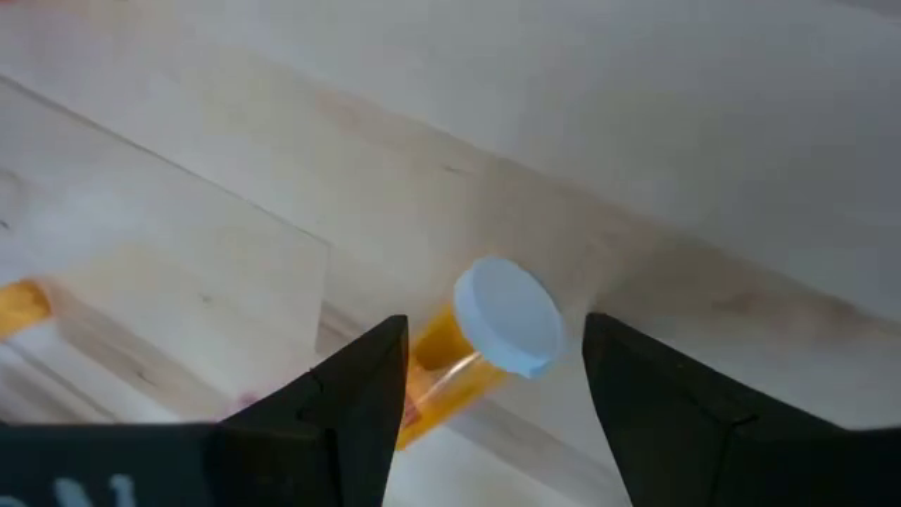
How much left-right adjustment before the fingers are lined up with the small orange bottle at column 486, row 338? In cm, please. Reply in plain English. From here, 0.4 centimeters to the left.
